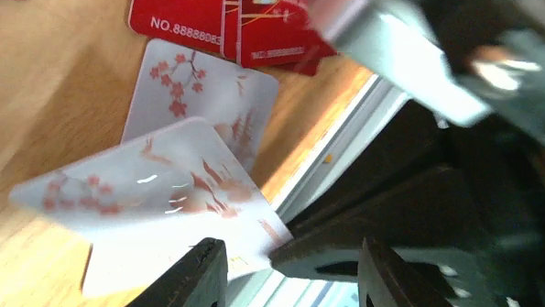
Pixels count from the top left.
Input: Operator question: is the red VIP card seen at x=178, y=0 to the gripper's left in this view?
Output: yep
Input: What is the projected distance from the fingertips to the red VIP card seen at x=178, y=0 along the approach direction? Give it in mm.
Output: 39
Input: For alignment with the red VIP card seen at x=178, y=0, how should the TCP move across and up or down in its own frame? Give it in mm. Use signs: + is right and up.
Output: -34, 61
